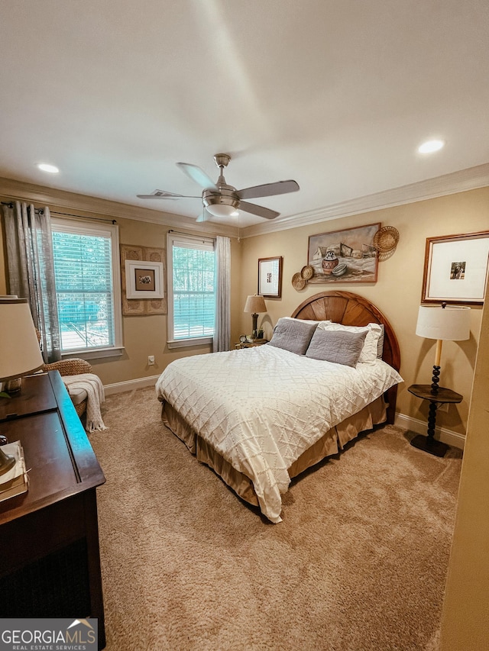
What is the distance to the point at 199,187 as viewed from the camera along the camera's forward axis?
3.01 meters

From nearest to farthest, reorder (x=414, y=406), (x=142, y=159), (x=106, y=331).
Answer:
(x=142, y=159) → (x=414, y=406) → (x=106, y=331)

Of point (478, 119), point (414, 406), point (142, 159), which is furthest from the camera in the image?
point (414, 406)

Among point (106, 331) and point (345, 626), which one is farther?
point (106, 331)

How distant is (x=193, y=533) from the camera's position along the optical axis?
5.41 feet

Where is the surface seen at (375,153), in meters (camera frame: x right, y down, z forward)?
(1.08, -1.42, 2.17)

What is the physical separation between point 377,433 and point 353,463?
73cm

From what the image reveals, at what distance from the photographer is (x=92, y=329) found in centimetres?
362

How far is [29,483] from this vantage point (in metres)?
0.93

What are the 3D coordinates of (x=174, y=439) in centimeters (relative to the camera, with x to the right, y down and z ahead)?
(-72, 117, 270)

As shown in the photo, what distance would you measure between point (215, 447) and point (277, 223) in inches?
138

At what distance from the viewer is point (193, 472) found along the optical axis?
2.22m

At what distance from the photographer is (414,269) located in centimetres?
286

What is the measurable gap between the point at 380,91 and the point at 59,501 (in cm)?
244

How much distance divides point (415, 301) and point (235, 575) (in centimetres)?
290

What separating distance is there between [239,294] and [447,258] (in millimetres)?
3279

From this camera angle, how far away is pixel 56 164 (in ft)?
8.16

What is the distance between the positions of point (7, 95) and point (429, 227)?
3552 millimetres

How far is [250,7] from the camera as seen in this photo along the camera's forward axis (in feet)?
3.53

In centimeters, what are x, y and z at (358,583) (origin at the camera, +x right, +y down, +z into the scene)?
(60, 135, 138)

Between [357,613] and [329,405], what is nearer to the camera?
[357,613]

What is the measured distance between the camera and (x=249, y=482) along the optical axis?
1.83 m

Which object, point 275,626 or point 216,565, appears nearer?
point 275,626
